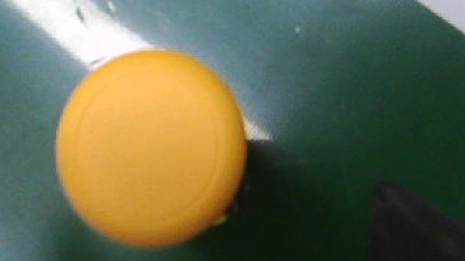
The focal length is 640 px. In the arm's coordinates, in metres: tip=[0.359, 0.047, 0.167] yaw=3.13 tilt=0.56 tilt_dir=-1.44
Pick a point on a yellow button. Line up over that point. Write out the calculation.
Yellow button: pixel (152, 145)
Going straight down, the gripper lands at: (159, 241)
Error right in the image ≈ -0.001 m
Error up in the image ≈ 0.018 m
Image right, in the arm's axes = (cos(yaw), sin(yaw)) = (cos(3.13), sin(3.13)) = (-1.000, 0.012)
Image up, in the arm's axes = (-sin(yaw), cos(yaw)) = (-0.012, -1.000)
Move = error right * image right + error up * image up = -0.001 * (-1.000, 0.012) + 0.018 * (-0.012, -1.000) = (0.001, -0.018) m
Goal = tip + move = (0.359, 0.047) + (0.001, -0.018) = (0.360, 0.029) m
Length of the move = sqrt(0.001^2 + (-0.018)^2) = 0.018 m
Lined up to begin with (within 0.02 m)? 0.018 < 0.02, so yes
